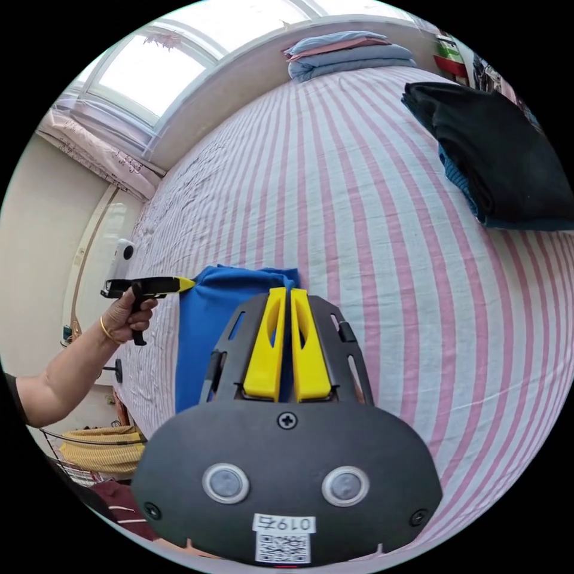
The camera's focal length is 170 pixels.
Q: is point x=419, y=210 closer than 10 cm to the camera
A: No.
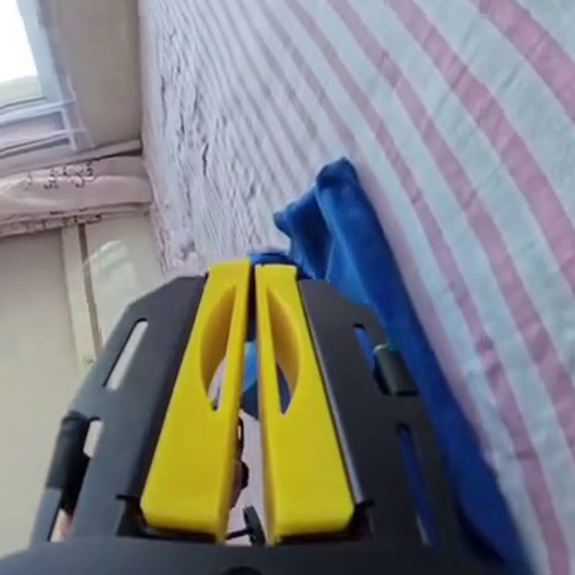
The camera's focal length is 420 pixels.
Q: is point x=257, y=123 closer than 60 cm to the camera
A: Yes.
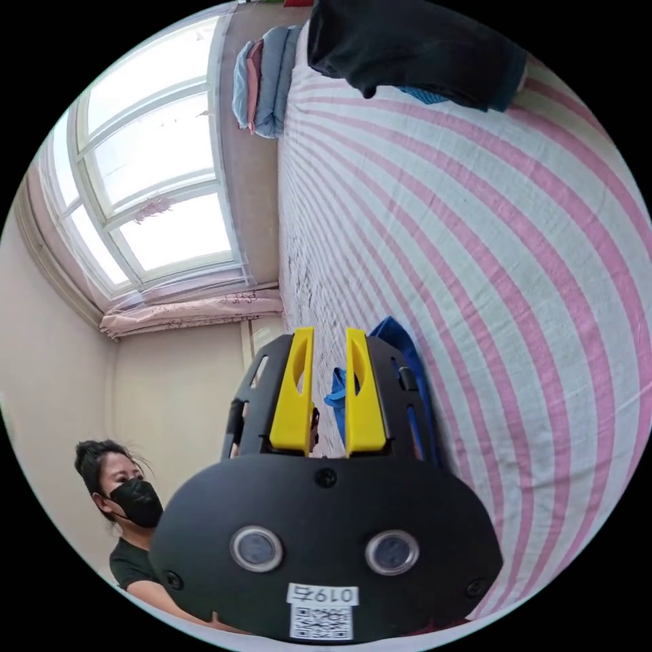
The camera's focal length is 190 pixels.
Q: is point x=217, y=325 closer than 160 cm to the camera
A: No.
